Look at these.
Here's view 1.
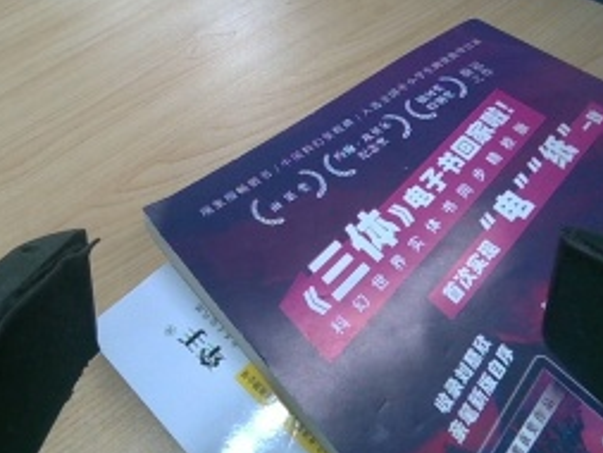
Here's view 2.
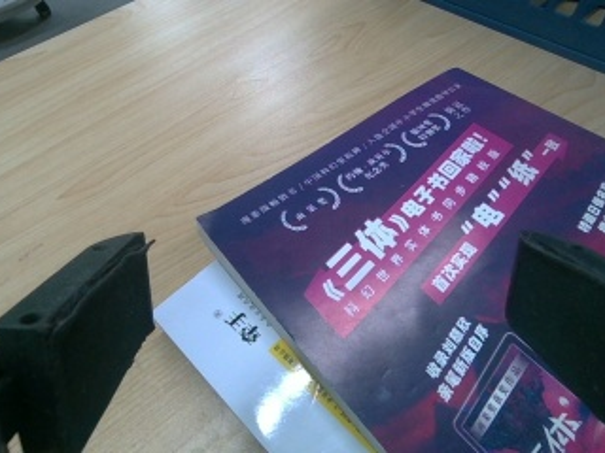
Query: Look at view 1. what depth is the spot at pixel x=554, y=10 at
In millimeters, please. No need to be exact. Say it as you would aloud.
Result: Two hundred eighty-nine millimetres.
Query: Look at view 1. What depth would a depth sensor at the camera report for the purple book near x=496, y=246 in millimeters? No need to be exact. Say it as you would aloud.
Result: One hundred sixty-eight millimetres.
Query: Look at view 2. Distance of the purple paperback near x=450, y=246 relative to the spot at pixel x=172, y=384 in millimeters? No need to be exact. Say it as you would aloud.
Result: One hundred twenty-nine millimetres.
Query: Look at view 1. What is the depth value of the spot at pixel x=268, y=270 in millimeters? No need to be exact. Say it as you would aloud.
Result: One hundred sixty millimetres.
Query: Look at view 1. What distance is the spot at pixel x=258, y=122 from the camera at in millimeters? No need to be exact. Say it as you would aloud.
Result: Two hundred forty-five millimetres.
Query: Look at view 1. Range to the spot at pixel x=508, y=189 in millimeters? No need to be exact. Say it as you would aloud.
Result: One hundred eighty-one millimetres.
